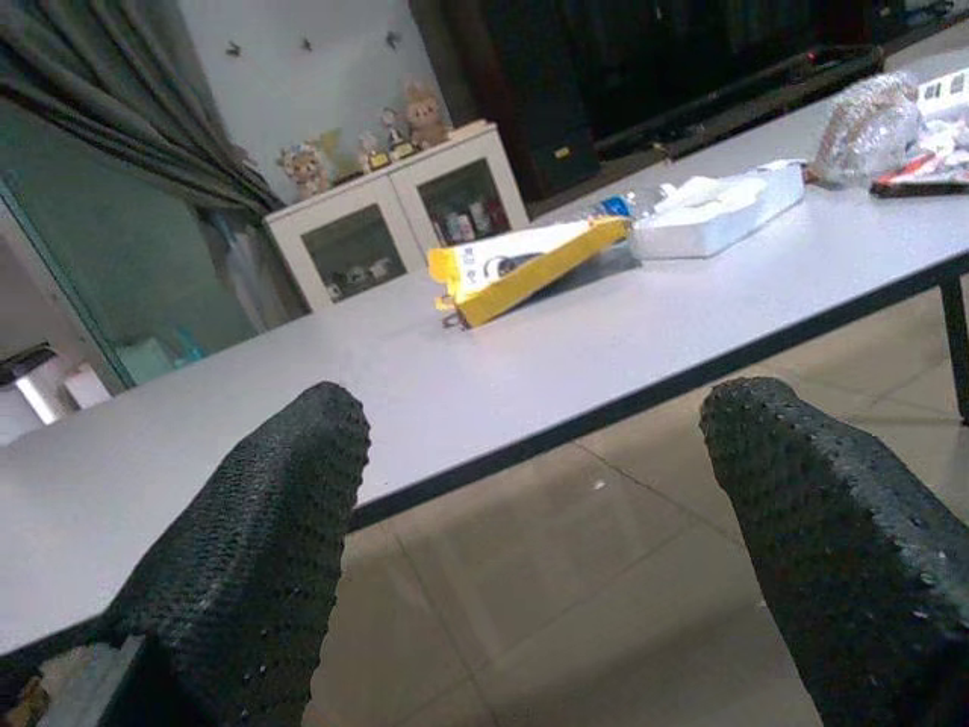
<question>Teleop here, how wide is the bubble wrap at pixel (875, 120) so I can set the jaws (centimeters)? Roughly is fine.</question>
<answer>Looks like 7 cm.</answer>
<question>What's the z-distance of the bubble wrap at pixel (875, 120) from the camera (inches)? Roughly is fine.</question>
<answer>About 22 in.</answer>
